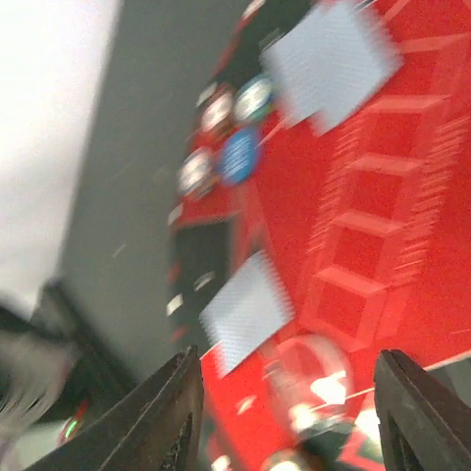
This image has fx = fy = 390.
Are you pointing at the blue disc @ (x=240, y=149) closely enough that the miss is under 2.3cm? nope
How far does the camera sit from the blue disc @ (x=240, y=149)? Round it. 33cm
